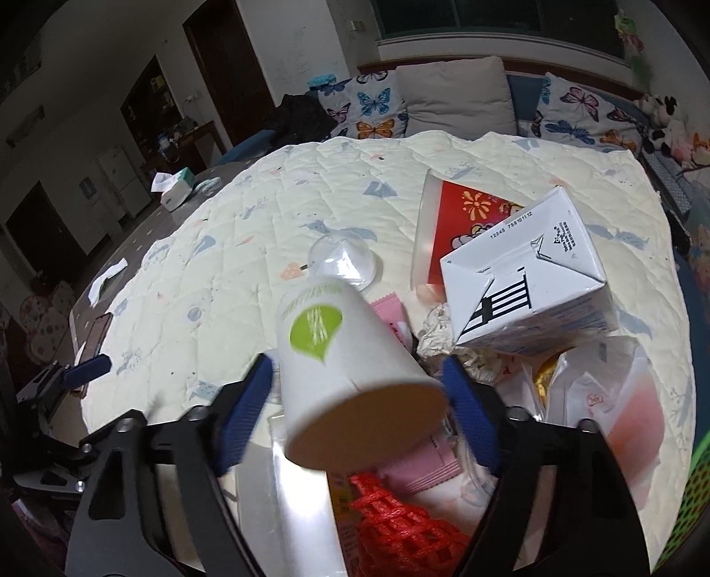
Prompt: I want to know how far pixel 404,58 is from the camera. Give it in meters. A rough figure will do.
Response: 1.51 meters.

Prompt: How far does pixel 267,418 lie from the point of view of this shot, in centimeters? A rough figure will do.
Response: The depth is 17 centimeters.

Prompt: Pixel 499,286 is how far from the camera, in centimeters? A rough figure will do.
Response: About 9 centimeters.

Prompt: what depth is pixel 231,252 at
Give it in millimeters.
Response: Maybe 340 millimeters.

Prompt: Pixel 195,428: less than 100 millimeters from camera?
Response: yep

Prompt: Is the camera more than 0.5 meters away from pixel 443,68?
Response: yep

